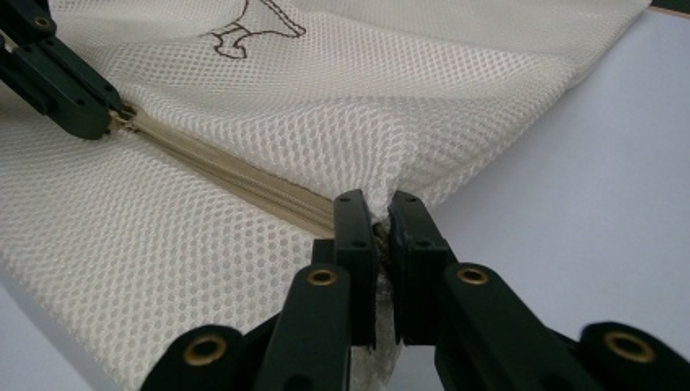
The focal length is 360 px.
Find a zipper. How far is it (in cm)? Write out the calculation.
Pixel: (236, 175)
Opposite edges: (224, 189), (240, 158)
Size in pixels = sqrt((240 - 224)**2 + (189 - 158)**2) = 35 px
Real size ~ 1.6 cm
Distance from the camera = focal length * real size / size in pixels = 360 * 1.6 / 35 = 16.5 cm
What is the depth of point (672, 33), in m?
0.312
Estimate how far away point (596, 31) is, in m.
0.288
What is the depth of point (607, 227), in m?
0.178
